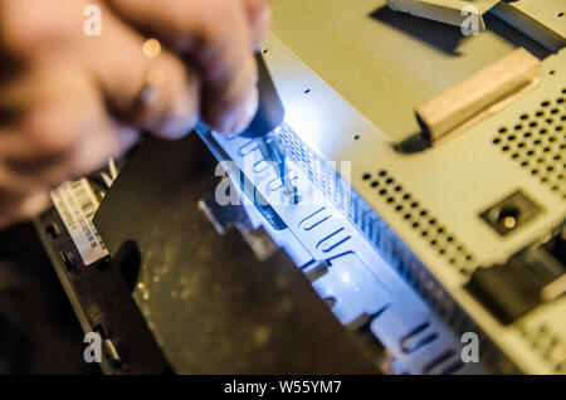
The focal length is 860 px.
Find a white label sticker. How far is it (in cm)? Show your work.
Location: (81, 218)
Endpoints: (68, 183), (94, 262)
Apparent span = √((94 - 68)² + (262 - 183)²) = 83 px
Actual span ≈ 4.3 cm
Distance from the camera = focal length · actual span / apparent span = 860 · 4.3 / 83 = 44.6 cm
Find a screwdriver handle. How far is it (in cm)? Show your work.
Location: (266, 105)
Endpoints: (260, 54), (263, 135)
Apparent span = √((263 - 260)² + (135 - 54)²) = 81 px
Actual span ≈ 3.4 cm
Distance from the camera = focal length · actual span / apparent span = 860 · 3.4 / 81 = 36.1 cm
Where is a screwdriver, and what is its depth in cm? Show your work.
Location: (269, 127)
Endpoints: (257, 54), (292, 203)
Apparent span = √((292 - 257)² + (203 - 54)²) = 153 px
Actual span ≈ 6.5 cm
Distance from the camera = focal length · actual span / apparent span = 860 · 6.5 / 153 = 36.5 cm
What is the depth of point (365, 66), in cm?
41.3
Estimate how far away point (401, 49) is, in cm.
41.7
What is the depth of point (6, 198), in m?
0.291
